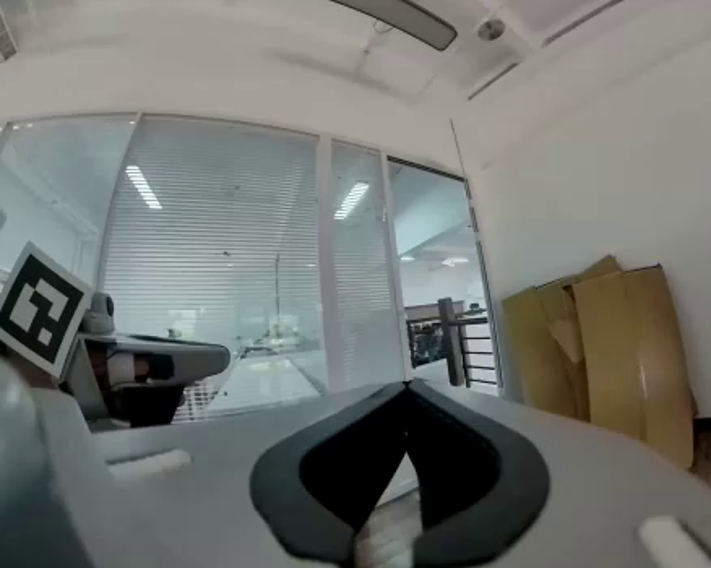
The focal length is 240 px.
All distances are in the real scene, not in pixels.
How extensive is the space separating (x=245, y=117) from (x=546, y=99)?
89.03 inches

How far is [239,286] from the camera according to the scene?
3.702 ft

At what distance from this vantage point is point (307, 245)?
1276 millimetres

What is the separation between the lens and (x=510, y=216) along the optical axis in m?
1.717

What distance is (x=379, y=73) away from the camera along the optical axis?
5.366 feet

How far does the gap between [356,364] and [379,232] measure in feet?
2.500

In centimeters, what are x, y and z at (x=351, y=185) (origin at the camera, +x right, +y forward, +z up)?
(-3.9, 143.3, 59.1)

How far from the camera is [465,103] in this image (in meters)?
2.071

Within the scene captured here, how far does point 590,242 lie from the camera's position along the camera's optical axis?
1122mm

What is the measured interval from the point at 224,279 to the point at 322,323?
49.7 cm

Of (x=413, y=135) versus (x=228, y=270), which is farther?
(x=413, y=135)

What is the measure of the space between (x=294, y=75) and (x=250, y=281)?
4.584 ft

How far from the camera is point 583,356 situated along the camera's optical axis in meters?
0.959

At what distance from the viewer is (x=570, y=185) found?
3.997 ft

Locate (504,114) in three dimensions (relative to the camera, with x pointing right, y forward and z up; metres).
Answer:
(1.336, 1.721, 1.621)

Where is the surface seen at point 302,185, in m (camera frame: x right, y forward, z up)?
(-0.304, 1.312, 0.532)

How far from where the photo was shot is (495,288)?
1.745 m

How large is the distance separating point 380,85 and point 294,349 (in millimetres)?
1997

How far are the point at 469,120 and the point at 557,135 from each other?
1.025 metres

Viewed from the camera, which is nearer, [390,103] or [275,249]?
[275,249]

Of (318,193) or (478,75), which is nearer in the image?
(318,193)
